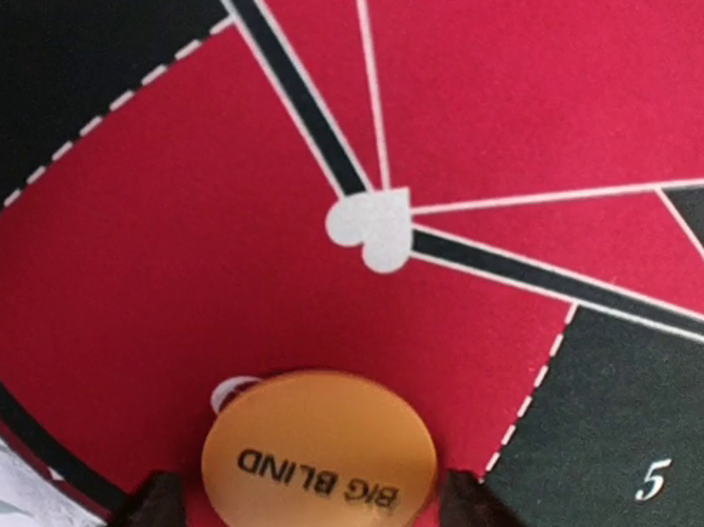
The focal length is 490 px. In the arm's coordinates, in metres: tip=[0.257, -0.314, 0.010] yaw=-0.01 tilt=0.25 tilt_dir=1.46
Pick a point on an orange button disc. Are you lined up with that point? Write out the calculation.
Orange button disc: at (320, 462)
Where the gripper would land: (312, 495)
Offset right in the picture ≈ 0.002 m
Offset up in the picture ≈ 0.009 m
Picture right, in the arm's axes = (cos(yaw), sin(yaw)) = (cos(-0.01), sin(-0.01)) = (1.000, -0.010)
Picture up, in the arm's axes = (-sin(yaw), cos(yaw)) = (0.010, 1.000)
Move = offset right · picture right + offset up · picture up = 0.002 · (1.000, -0.010) + 0.009 · (0.010, 1.000) = (0.002, 0.009) m
Goal = tip + move = (0.257, -0.314) + (0.002, 0.009) = (0.259, -0.305) m
Distance to move = √(0.002² + 0.009²) = 0.009 m
Lined up (within 0.02 m)? 0.009 < 0.02, so yes
